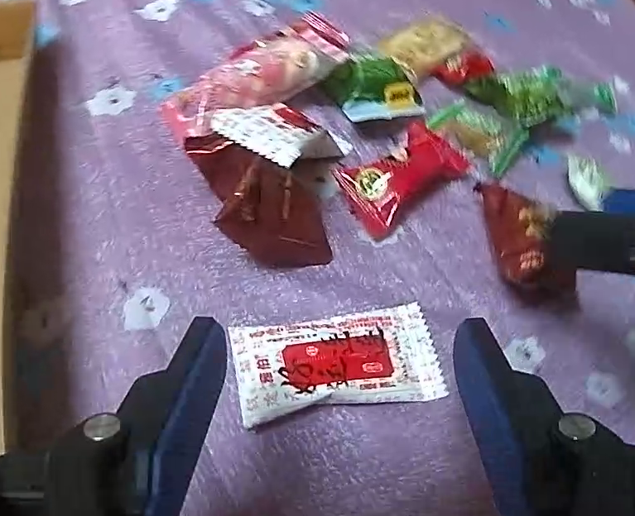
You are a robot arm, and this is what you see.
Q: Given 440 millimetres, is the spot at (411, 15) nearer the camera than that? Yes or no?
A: Yes
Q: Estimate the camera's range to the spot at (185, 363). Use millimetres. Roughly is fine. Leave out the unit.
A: 102
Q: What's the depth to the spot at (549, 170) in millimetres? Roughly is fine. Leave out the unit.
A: 261
